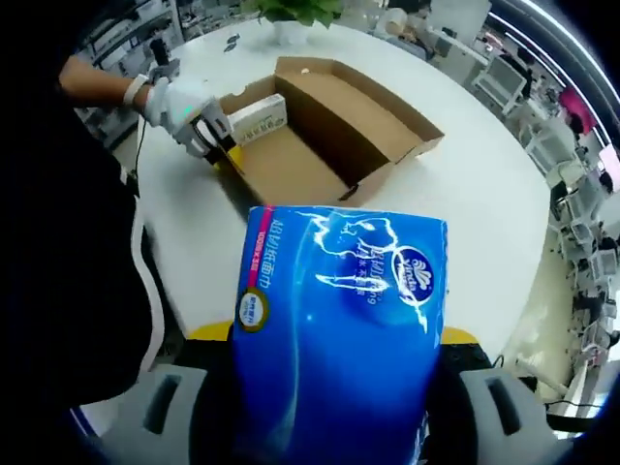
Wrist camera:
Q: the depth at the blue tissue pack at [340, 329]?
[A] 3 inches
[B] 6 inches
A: A
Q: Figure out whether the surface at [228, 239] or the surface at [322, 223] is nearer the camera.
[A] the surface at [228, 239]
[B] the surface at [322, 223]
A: B
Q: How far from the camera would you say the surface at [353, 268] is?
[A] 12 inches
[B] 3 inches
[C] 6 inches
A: B
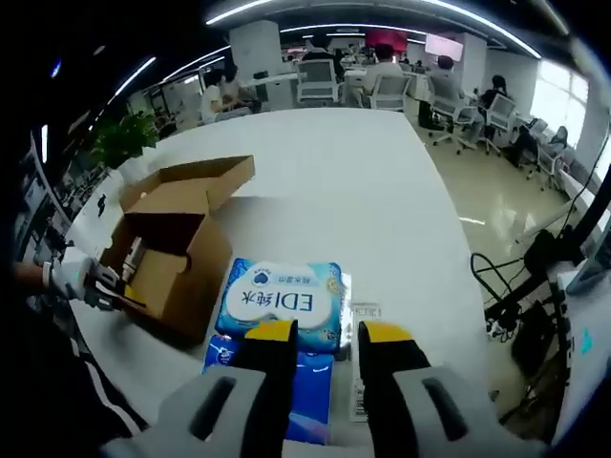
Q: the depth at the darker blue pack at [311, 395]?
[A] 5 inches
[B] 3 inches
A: A
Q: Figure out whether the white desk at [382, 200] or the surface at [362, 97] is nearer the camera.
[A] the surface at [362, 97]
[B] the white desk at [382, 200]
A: B
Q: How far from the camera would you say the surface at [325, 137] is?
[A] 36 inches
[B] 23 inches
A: B
